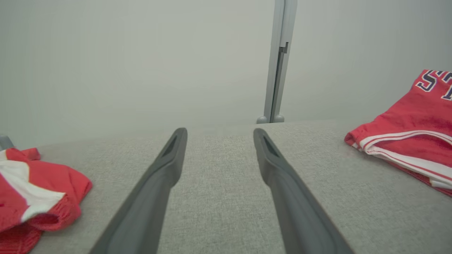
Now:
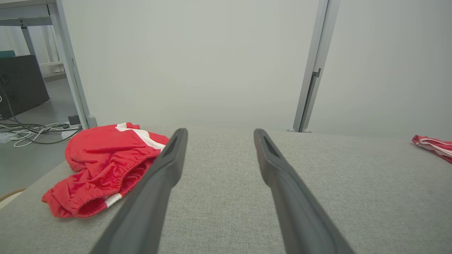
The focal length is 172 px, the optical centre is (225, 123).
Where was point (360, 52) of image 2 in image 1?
[329, 19]
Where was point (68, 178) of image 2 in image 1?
out of view
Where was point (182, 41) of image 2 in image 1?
[104, 18]
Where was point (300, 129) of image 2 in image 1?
[271, 116]
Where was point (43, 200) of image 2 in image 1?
out of view
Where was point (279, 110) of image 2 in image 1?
[247, 97]
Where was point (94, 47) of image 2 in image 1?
out of view
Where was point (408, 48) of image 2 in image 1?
[377, 12]
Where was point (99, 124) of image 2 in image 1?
[14, 145]
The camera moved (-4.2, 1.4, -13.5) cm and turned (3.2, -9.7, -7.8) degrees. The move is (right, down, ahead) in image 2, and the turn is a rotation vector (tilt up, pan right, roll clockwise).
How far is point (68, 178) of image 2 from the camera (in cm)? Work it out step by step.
Same point in image 1: out of view, so can't triangulate
Depth by eye ≈ 23.0 cm
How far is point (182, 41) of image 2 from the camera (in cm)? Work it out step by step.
Same point in image 1: (104, 18)
Lens distortion: too large to triangulate
Depth by eye ≈ 65.3 cm
